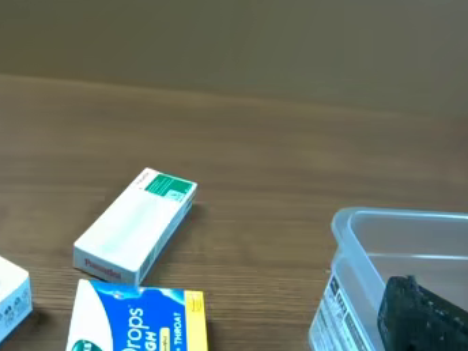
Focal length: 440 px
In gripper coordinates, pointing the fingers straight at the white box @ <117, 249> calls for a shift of 3.7 cm left and 12.9 cm down.
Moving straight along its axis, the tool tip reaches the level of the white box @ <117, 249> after 17.1 cm.
